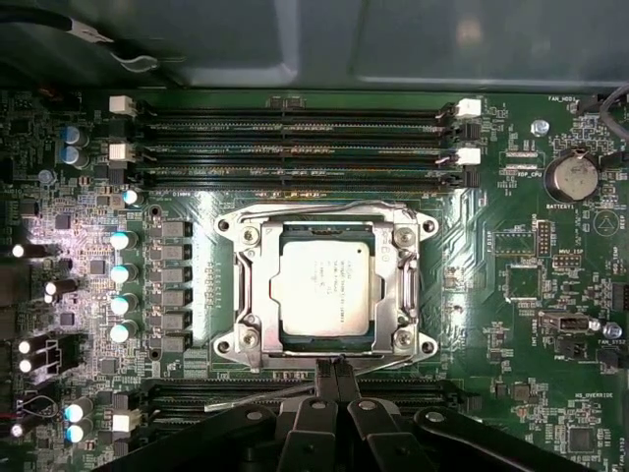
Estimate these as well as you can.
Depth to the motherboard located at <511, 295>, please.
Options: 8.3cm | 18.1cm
18.1cm
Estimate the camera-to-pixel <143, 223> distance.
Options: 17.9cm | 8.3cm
17.9cm
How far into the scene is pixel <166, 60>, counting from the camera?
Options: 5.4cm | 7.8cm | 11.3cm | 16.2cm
16.2cm
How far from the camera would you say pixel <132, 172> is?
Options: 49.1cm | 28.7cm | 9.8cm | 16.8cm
16.8cm
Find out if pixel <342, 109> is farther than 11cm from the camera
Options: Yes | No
Yes
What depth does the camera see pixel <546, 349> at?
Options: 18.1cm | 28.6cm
18.1cm
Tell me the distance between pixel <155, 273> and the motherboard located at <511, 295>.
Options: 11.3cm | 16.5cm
16.5cm
